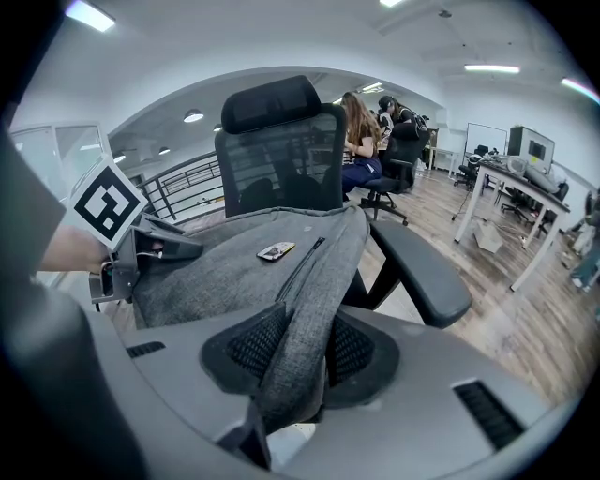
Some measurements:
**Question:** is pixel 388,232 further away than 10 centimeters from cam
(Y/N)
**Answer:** Y.

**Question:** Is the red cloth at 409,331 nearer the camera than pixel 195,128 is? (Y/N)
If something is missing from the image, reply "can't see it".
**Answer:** can't see it

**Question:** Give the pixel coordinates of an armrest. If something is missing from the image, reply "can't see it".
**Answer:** 423,273

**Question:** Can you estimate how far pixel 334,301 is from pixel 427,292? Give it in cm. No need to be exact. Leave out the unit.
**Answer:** 12

